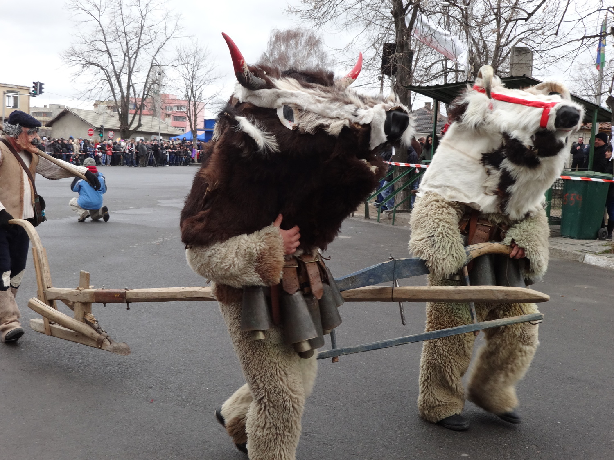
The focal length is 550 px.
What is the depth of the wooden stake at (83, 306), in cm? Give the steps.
Endpoints: (82, 270), (82, 321)
Actual span ≈ 33.8 cm
Span in pixels = 321 - 270 = 51 px
Distance from the camera = focal length × actual span / span in pixels = 550 × 33.8 / 51 = 364.5 cm
